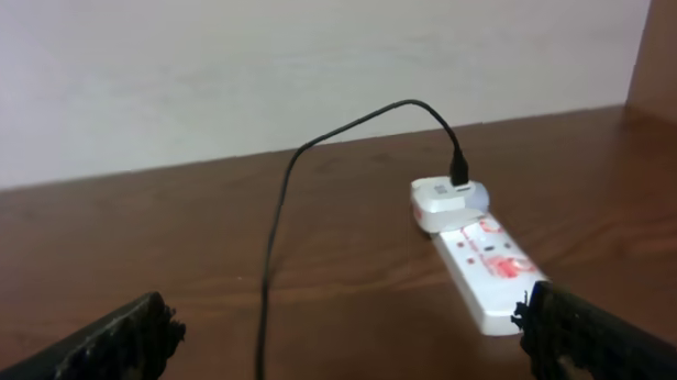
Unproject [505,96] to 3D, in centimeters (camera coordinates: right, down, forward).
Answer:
(29.4, -16.6, 62.6)

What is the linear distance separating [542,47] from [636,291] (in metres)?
0.454

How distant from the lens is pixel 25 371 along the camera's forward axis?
2.20 inches

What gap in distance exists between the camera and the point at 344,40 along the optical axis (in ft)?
1.810

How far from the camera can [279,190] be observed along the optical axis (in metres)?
0.498

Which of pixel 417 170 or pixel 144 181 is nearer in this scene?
pixel 417 170

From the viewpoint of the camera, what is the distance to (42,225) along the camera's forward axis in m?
0.498

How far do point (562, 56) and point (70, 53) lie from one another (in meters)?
0.778

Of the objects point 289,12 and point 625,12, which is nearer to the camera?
point 289,12

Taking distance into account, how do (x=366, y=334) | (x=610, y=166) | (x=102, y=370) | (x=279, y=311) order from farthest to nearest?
(x=610, y=166) → (x=279, y=311) → (x=366, y=334) → (x=102, y=370)

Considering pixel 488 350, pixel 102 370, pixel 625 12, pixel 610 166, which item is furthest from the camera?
pixel 625 12

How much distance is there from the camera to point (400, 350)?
0.266 metres

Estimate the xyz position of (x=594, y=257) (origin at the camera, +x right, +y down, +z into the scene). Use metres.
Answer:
(0.236, 0.062, 0.326)

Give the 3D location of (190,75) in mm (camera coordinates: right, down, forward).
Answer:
(-229, -178, 551)

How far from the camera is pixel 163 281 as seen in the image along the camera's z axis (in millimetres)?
366

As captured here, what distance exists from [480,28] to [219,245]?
51.1 cm

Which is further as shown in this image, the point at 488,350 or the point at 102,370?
the point at 488,350

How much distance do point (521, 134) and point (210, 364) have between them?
0.536m

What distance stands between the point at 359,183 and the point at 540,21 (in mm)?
405

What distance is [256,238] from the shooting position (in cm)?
41.0

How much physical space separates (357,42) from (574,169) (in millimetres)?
357

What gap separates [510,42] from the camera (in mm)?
581

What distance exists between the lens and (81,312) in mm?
341
